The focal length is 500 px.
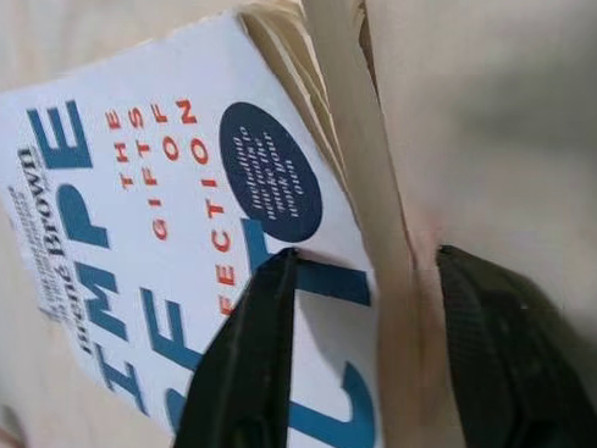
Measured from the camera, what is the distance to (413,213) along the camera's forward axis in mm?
102

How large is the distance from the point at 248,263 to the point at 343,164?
4.4cm

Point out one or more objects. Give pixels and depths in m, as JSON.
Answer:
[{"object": "book", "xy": [182, 234], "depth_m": 0.141}]

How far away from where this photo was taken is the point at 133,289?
6.86 inches

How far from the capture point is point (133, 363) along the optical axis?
0.193m

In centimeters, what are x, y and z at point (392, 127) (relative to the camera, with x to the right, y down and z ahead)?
(1.9, -2.0, 9.9)

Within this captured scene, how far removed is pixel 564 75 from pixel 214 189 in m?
0.081

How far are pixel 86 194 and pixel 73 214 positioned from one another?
0.057 feet

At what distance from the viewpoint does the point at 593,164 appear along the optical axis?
0.247ft

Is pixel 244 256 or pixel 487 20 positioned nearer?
pixel 487 20

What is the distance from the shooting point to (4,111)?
206mm

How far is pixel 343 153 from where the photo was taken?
0.300 ft

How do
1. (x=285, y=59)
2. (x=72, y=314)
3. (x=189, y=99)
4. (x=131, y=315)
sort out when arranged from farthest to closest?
(x=72, y=314) > (x=131, y=315) > (x=189, y=99) > (x=285, y=59)

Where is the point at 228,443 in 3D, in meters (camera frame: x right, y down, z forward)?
(-0.009, 0.029, 0.067)

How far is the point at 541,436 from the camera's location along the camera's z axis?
66 mm

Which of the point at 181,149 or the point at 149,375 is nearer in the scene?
the point at 181,149

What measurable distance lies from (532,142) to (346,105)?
34mm

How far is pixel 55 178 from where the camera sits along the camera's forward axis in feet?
0.629
